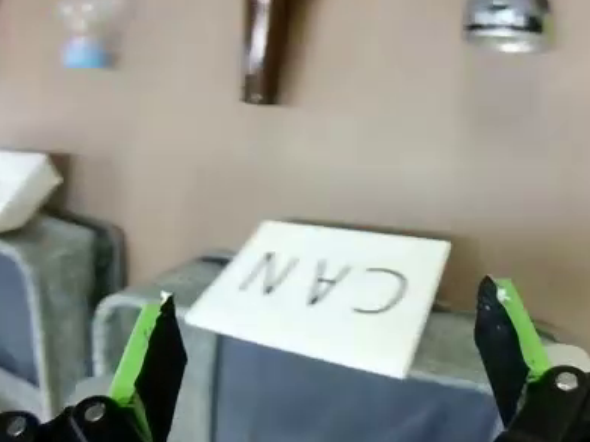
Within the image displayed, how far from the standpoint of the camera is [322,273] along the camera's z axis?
0.320m

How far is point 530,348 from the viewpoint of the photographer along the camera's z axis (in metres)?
0.111

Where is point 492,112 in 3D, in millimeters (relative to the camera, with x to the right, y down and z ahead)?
(124, -66, 326)

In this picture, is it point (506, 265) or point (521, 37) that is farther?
point (506, 265)

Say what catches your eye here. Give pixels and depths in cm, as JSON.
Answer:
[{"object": "CAN basket", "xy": [336, 430], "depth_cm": 38.8}]

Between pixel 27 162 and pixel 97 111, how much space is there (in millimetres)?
77

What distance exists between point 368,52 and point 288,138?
3.24 inches

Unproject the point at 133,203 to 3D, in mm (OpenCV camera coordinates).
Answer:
(-134, -13, 448)

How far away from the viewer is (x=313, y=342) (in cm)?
27.8

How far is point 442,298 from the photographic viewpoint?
0.354 m

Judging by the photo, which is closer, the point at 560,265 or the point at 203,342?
the point at 560,265

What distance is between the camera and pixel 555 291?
0.323m

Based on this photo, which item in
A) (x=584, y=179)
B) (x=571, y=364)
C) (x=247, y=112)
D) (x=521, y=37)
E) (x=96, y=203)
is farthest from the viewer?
(x=96, y=203)

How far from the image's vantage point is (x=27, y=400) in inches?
20.77

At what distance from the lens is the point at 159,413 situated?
0.124 m

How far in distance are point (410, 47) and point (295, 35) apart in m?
0.083

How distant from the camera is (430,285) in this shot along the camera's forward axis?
29.4cm

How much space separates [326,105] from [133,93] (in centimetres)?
17.0
